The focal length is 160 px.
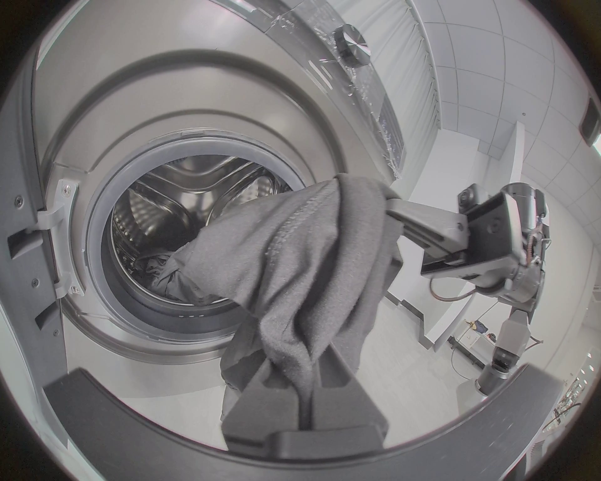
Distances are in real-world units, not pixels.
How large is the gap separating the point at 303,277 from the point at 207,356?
345 millimetres

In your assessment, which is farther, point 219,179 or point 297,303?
point 219,179

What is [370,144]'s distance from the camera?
0.231 m

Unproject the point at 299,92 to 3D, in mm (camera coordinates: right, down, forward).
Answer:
(-1, -155, 134)

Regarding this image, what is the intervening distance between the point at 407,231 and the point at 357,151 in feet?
0.544

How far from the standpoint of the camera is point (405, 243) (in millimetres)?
2109

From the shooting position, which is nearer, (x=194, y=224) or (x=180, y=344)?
(x=180, y=344)

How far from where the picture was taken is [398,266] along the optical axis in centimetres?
13.0

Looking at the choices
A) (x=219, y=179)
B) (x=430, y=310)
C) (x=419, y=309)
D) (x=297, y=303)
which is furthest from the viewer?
(x=419, y=309)

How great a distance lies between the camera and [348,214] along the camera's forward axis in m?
0.089

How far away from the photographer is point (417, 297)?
2027 mm

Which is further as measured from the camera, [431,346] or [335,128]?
[431,346]

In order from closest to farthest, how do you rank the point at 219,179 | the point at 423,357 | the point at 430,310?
the point at 219,179, the point at 423,357, the point at 430,310

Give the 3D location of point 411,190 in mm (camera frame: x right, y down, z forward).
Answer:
(1632, -727, 2046)

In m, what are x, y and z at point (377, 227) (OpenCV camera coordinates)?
(0.044, -0.007, 0.089)

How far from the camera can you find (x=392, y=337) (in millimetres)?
1177

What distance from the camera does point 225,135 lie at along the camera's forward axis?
12.5cm

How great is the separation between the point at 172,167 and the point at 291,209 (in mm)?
404

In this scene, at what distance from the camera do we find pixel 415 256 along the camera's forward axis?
2.039 meters

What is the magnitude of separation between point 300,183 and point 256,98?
0.361ft

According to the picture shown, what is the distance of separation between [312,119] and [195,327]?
1.218 feet

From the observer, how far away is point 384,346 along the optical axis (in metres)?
1.005

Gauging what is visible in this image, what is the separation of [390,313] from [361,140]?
2005mm
